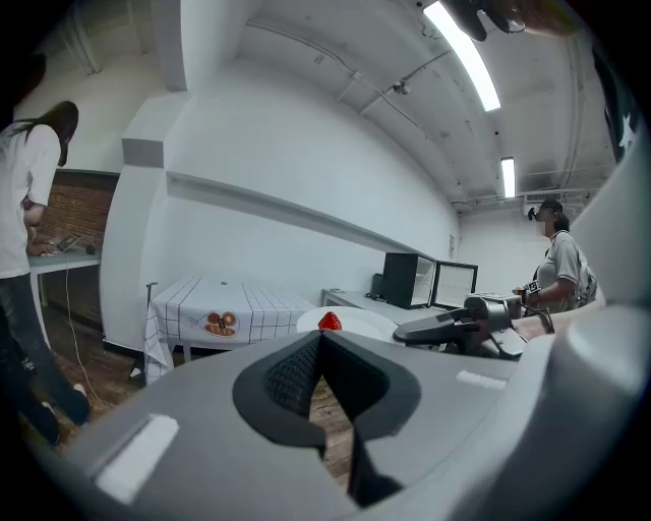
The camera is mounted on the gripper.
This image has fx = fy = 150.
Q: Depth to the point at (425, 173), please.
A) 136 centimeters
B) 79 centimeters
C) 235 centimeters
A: C) 235 centimeters
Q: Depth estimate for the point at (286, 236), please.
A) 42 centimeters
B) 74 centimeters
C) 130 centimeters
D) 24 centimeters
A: C) 130 centimeters
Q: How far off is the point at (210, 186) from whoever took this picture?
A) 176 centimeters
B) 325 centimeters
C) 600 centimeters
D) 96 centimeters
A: D) 96 centimeters
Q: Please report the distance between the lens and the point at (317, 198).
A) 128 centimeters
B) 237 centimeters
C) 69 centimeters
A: A) 128 centimeters
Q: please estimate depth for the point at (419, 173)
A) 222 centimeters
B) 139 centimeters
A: A) 222 centimeters
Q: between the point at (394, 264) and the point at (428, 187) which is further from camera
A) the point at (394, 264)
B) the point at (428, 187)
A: B) the point at (428, 187)
